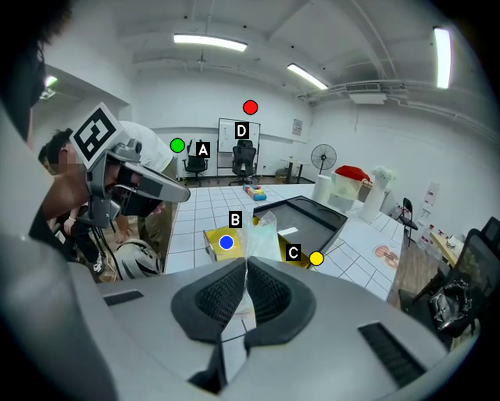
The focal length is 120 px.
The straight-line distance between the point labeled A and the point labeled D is 2.34 metres.
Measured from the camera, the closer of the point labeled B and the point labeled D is the point labeled B.
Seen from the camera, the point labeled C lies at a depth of 0.21 metres.
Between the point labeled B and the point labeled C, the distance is 0.22 metres.
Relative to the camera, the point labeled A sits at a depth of 2.77 metres.
